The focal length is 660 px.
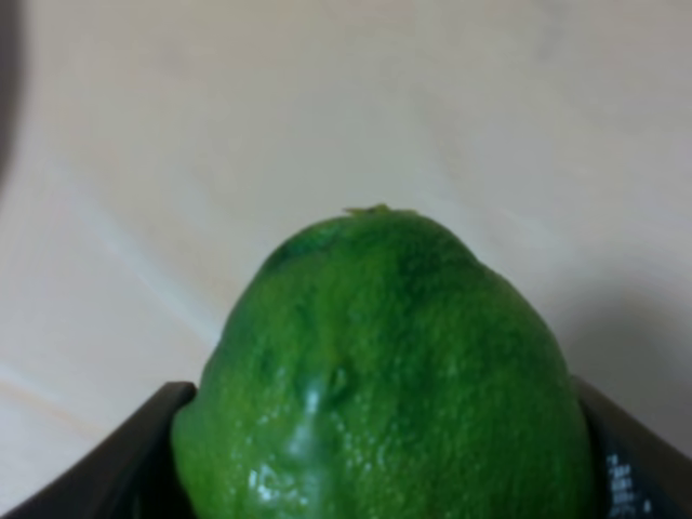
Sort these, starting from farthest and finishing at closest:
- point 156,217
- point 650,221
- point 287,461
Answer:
point 156,217 → point 650,221 → point 287,461

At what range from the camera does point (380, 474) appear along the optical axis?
0.08 m

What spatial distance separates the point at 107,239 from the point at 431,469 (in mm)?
213

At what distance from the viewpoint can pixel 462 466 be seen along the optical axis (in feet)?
0.26

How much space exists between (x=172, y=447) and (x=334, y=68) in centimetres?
17.3

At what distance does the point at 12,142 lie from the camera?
26.1 centimetres

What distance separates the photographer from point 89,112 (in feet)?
0.83

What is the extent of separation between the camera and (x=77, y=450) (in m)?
0.28

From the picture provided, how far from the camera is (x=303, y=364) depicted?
81 millimetres

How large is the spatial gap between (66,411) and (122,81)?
0.447 feet

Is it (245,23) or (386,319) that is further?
(245,23)

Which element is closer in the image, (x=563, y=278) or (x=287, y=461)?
(x=287, y=461)

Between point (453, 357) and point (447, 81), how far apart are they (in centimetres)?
16.7

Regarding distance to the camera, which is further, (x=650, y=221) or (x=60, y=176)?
(x=60, y=176)

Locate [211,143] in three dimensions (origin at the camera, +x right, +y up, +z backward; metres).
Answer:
(-0.051, 0.044, -0.247)

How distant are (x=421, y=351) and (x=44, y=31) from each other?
0.23m

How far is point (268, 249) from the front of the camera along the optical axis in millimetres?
250

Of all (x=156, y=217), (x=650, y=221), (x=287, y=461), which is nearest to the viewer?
(x=287, y=461)

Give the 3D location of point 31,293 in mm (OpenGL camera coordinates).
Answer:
(-128, -13, -269)

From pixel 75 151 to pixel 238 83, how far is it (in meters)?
0.07

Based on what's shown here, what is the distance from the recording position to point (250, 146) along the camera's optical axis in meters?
0.24

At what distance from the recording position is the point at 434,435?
0.258 feet

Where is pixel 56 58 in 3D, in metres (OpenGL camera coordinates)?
(-0.110, 0.076, -0.252)
